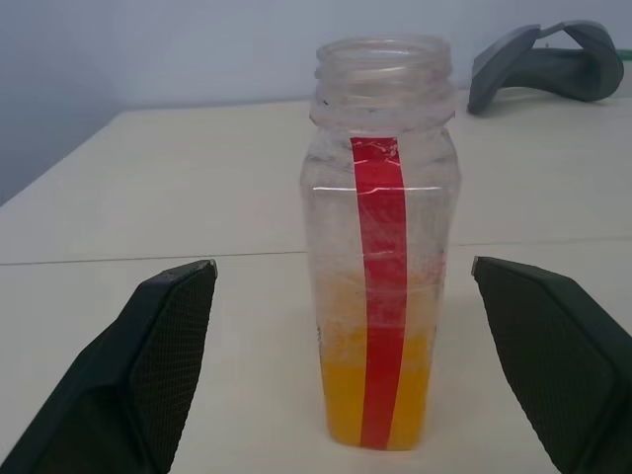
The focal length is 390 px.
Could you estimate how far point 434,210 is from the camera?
10.1cm

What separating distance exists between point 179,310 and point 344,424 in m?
0.109

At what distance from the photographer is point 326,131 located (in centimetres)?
10.6

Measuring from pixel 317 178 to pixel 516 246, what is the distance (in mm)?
220

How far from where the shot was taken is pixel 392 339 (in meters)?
0.126

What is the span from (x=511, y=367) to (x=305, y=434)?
0.388ft

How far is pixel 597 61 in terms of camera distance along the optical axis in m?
0.465

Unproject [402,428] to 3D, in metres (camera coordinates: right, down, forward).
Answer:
(0.033, 0.075, 0.154)

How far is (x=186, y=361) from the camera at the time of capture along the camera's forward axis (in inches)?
3.05

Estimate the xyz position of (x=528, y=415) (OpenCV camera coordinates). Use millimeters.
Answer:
(43, 36, 79)

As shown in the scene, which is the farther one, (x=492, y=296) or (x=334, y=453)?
(x=334, y=453)

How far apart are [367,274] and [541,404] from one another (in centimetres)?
5.2

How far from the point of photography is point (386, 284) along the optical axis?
0.114m

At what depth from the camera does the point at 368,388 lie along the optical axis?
14.1cm

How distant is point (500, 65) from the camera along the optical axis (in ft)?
1.467

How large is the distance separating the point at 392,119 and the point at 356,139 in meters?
0.010

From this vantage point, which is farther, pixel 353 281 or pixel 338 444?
pixel 338 444

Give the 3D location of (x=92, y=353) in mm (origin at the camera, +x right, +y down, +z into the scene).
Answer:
(-36, 18, 61)

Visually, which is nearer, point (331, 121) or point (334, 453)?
point (331, 121)

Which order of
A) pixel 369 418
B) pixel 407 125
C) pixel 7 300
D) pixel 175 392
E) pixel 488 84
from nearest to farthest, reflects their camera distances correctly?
1. pixel 175 392
2. pixel 407 125
3. pixel 369 418
4. pixel 7 300
5. pixel 488 84

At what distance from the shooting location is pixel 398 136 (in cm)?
9.8

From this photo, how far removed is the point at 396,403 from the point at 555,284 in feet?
0.293

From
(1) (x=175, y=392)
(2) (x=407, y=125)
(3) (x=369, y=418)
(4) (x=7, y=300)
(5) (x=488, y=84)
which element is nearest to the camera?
(1) (x=175, y=392)
